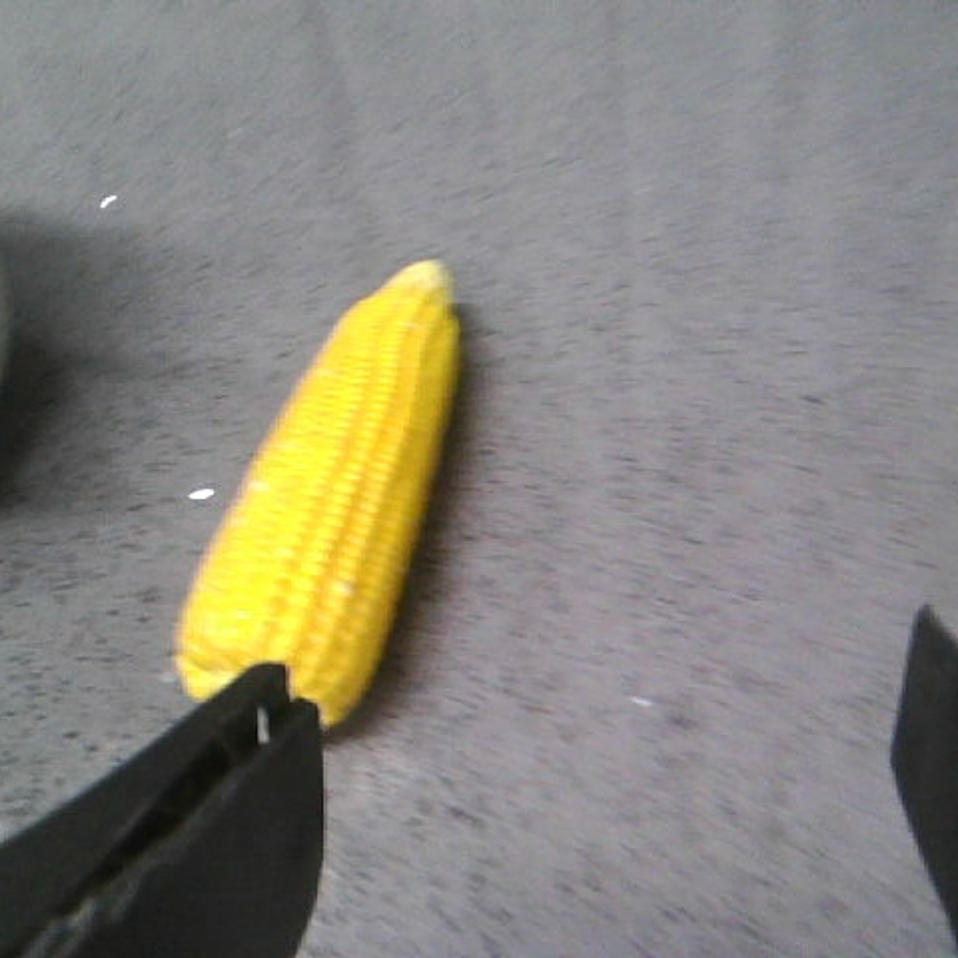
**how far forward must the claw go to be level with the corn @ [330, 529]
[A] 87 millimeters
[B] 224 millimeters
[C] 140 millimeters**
C

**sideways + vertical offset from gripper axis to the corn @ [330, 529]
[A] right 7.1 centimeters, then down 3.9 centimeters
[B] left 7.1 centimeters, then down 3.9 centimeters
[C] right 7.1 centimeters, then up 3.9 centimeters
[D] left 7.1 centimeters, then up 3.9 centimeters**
B

